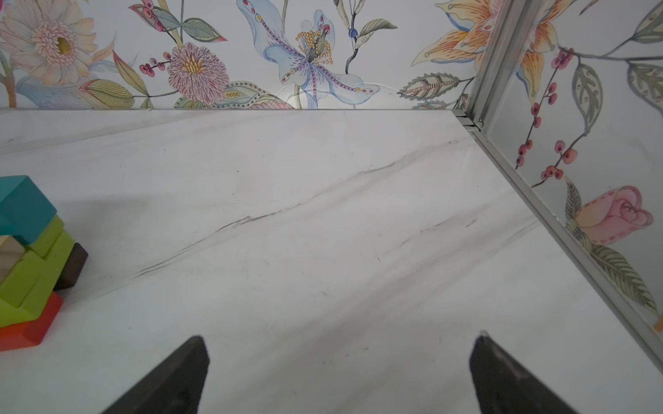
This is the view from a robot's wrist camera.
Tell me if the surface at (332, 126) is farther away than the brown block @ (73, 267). yes
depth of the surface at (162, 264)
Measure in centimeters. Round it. Roughly 22 centimeters from the viewpoint.
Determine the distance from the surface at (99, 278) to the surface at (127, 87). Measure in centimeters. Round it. Looks like 35 centimeters.
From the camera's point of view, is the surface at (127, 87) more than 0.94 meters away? no
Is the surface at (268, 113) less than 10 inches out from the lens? no
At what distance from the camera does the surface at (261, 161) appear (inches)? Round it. Around 13 inches.
